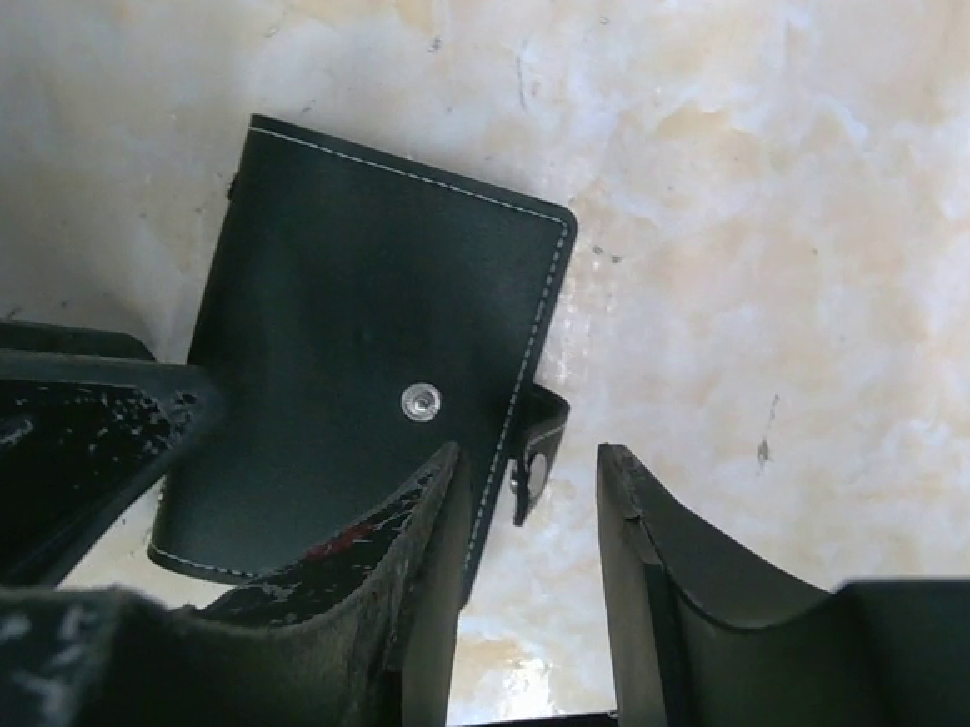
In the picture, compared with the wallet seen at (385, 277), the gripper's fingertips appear lower.
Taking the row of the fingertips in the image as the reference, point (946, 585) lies below it.
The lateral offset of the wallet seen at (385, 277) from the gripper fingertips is 3 cm to the left.
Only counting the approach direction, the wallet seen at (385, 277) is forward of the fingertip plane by 4 cm.
